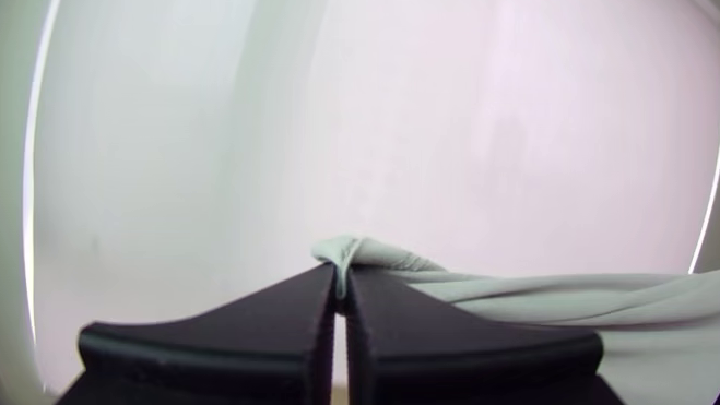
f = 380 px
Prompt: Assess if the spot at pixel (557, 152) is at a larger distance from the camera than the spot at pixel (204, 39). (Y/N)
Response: Y

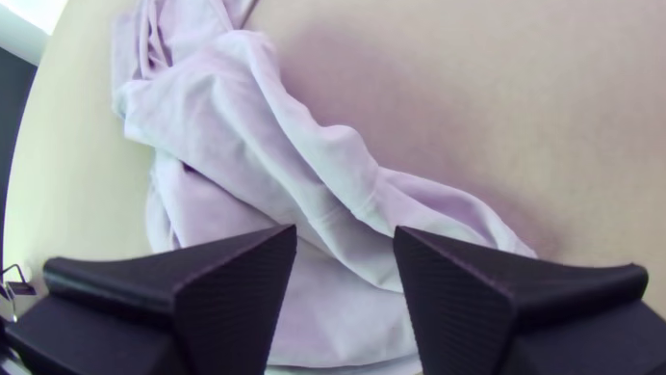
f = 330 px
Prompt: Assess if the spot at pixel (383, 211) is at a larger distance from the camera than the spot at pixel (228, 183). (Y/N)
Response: N

